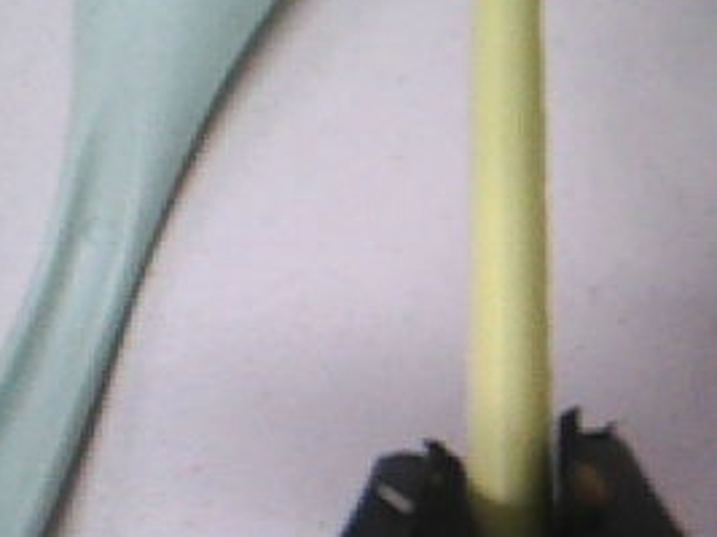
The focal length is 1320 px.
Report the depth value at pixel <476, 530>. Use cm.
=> About 10.4 cm
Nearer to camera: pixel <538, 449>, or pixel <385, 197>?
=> Pixel <538, 449>
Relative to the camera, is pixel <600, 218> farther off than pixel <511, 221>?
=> Yes
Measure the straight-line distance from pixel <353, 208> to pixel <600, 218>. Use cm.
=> About 3.5 cm
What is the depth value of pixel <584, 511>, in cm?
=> About 9.9 cm
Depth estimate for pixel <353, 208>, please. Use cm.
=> About 18.6 cm
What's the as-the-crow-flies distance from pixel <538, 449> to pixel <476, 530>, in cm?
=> About 0.8 cm
